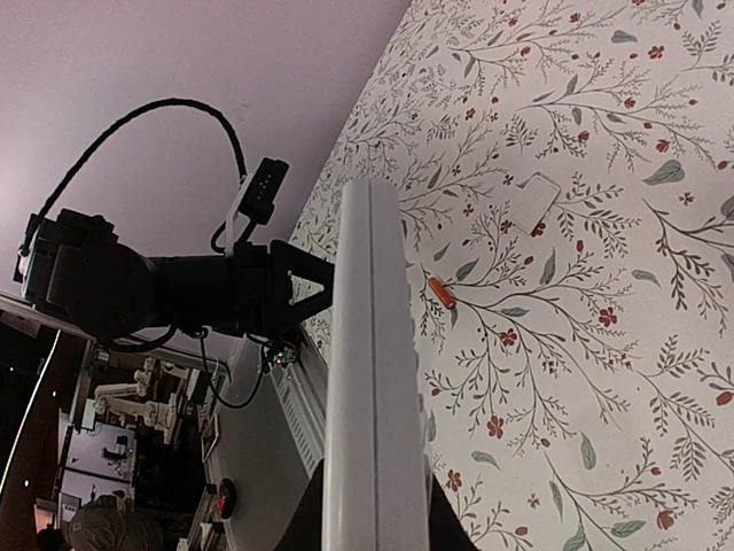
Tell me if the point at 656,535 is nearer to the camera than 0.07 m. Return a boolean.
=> False
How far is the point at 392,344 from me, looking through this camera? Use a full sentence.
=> The z-distance from the camera to the point at 392,344 is 0.072 m.
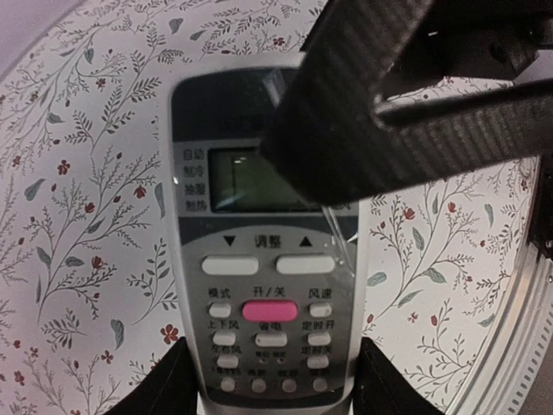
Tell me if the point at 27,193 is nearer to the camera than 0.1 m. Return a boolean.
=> False
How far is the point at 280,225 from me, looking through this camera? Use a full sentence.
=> The z-distance from the camera to the point at 280,225 is 0.069 m.
